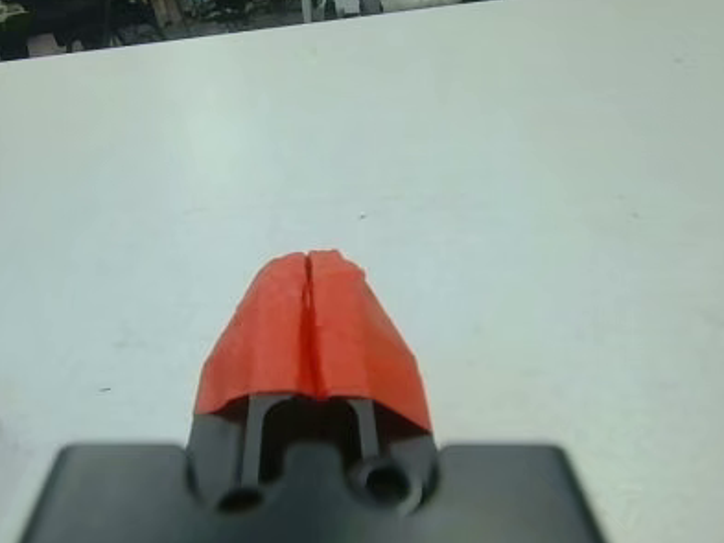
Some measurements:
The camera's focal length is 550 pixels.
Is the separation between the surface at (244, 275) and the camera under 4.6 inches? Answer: No
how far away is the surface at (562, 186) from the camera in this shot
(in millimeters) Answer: 269 millimeters
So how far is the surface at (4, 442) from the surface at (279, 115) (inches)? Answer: 11.4 inches
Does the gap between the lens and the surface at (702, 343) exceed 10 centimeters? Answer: Yes
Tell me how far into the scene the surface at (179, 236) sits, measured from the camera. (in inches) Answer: 10.3 inches
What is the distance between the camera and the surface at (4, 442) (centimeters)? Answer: 16.0 centimeters
